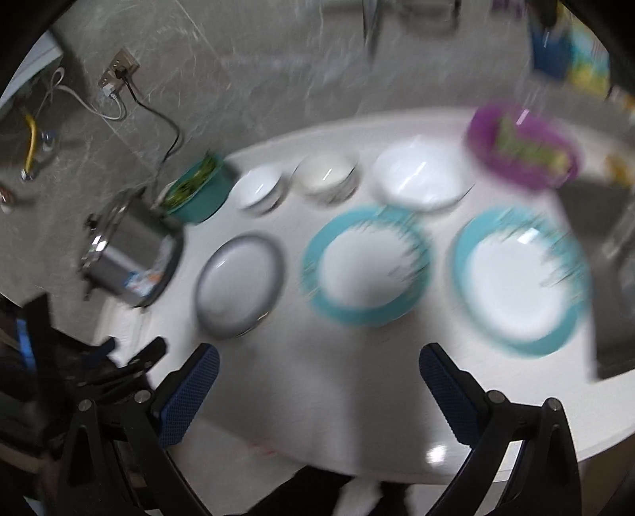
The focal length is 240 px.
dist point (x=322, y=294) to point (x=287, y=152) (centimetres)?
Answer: Around 31.2 centimetres, point to point.
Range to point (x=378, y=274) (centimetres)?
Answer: Depth: 26.7 centimetres.
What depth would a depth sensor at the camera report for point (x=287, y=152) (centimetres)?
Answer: It's about 43.8 centimetres away.
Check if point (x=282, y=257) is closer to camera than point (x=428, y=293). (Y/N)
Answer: N.
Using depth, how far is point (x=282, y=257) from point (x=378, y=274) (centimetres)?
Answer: Roughly 14.2 centimetres.
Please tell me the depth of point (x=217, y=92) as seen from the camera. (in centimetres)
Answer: The camera is 34.8 centimetres from point (x=217, y=92).
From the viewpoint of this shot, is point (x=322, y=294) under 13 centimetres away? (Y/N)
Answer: N.
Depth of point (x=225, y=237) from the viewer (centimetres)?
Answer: Maybe 43.6 centimetres.
